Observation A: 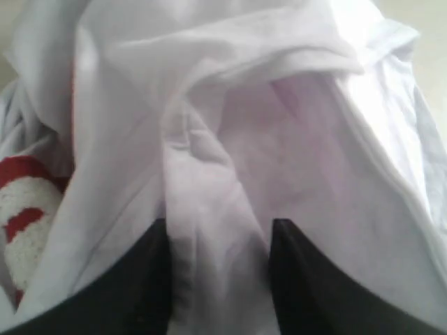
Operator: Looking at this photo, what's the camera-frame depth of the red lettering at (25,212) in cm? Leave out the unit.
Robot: 14
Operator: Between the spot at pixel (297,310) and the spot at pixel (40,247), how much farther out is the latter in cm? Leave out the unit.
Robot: 5
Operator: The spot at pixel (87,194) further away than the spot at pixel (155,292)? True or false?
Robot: True
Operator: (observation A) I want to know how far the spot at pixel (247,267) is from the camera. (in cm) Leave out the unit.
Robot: 11
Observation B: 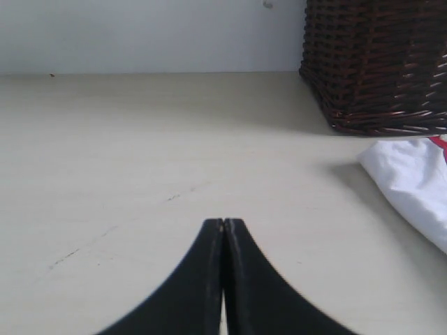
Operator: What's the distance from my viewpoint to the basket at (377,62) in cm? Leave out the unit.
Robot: 43
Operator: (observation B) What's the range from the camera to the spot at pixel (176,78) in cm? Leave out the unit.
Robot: 66
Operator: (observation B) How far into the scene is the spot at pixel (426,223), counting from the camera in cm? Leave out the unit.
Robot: 33
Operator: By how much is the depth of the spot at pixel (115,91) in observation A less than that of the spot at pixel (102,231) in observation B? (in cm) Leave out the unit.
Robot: 22
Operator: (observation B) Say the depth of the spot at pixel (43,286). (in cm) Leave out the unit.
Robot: 30
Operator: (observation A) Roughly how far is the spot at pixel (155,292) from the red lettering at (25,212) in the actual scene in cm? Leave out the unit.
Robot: 8
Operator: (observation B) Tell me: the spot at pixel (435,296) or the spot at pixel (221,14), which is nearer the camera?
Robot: spot at pixel (435,296)
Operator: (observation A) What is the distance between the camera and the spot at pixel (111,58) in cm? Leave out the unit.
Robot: 13
